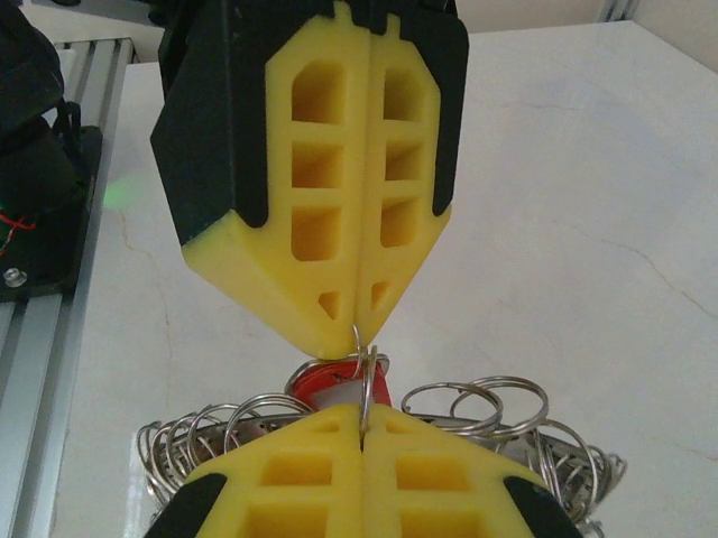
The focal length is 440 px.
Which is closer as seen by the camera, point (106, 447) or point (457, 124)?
point (457, 124)

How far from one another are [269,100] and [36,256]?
0.327 m

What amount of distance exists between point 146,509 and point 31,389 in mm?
108

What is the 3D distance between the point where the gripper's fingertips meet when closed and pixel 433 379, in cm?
18.6

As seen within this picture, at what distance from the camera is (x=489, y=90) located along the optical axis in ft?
1.636

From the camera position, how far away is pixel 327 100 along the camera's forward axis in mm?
78

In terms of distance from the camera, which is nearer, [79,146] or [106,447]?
[106,447]

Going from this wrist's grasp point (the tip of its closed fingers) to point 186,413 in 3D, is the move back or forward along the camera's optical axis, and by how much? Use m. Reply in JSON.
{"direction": "forward", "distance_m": 0.159}

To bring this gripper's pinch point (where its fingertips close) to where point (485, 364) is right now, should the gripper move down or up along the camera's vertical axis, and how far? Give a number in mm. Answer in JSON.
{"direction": "down", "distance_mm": 27}

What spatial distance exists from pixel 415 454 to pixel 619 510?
0.221 metres

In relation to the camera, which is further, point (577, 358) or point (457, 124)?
point (577, 358)

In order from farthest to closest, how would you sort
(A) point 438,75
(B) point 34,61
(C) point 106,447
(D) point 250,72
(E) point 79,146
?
(E) point 79,146 → (B) point 34,61 → (C) point 106,447 → (A) point 438,75 → (D) point 250,72

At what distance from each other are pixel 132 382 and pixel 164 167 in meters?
0.210

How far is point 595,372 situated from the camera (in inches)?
10.84

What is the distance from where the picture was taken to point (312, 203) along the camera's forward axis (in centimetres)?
7.6

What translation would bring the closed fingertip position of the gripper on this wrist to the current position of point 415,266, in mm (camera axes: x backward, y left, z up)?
(-2, -11, 34)

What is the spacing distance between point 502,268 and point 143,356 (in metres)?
0.255

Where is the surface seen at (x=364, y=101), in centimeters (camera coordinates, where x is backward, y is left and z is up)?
(-7.7, -0.1, 2.9)

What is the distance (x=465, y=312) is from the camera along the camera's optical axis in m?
0.303

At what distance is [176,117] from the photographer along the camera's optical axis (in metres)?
0.085

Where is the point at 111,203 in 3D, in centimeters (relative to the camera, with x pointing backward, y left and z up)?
(-36.4, 20.4, 5.5)

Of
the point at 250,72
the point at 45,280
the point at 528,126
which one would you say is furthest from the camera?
the point at 528,126

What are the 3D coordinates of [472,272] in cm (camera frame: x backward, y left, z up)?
(-32.6, -8.6, -0.3)

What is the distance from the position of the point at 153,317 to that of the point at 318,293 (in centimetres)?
25.0

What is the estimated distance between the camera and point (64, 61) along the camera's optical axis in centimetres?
51.3

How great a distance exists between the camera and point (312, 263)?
0.079m

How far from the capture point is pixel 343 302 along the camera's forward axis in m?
0.085
